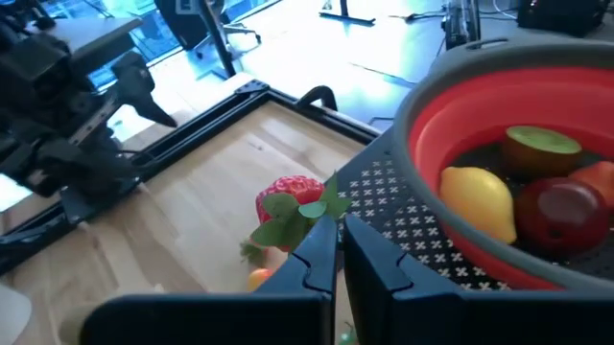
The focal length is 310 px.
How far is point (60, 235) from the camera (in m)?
0.51
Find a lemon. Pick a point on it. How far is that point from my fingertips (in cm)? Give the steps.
Where the fingertips would meet: at (344, 226), depth: about 10.9 cm
Lemon: at (474, 193), depth: about 20.3 cm
Forward = object depth - fingertip depth = 20.3 - 10.9 = 9.4 cm
Right of the fingertips: about 9.4 cm
Down from the fingertips: about -0.5 cm
Straight-line distance = sqrt(forward^2 + right^2 + down^2) = sqrt(9.4^2 + 9.4^2 + (-0.5)^2) = 13.3 cm
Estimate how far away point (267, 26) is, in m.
3.52
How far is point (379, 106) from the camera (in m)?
2.01
